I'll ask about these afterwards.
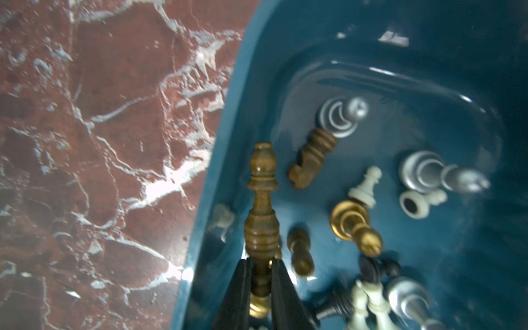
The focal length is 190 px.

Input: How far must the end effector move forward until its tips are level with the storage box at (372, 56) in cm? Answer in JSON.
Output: {"result_cm": 6.6}
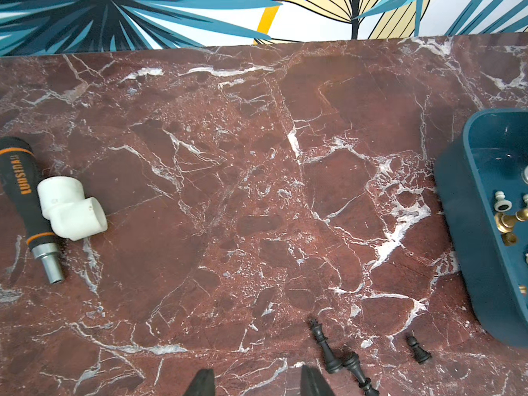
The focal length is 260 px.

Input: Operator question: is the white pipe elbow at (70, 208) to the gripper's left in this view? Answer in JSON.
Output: {"result": true}
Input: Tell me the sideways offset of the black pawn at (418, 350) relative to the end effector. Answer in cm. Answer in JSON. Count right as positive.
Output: {"right_cm": 16.4}
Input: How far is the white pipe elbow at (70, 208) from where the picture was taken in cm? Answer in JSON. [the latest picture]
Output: {"result_cm": 25.1}
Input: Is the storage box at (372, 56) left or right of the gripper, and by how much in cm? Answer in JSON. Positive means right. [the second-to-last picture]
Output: {"right_cm": 6.8}
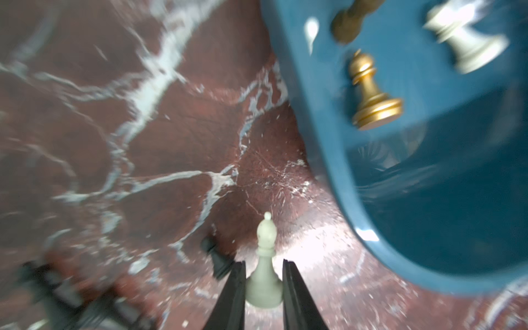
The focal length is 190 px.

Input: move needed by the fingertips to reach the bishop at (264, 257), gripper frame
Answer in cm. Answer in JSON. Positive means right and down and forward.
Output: {"right_cm": 0.0, "down_cm": -0.7, "forward_cm": 0.0}
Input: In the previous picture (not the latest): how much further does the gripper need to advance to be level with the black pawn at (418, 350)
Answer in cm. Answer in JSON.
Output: {"result_cm": 12.1}
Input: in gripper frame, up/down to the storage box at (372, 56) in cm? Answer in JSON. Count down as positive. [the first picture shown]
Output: {"down_cm": -9.1}
